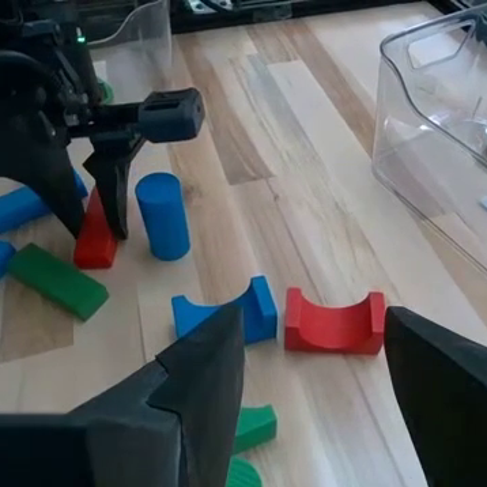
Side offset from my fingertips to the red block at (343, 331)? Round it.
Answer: Right 3 centimetres.
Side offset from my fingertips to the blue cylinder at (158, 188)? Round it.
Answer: Left 9 centimetres.
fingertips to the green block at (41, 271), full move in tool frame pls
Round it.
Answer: Left 18 centimetres, down 7 centimetres, forward 18 centimetres.
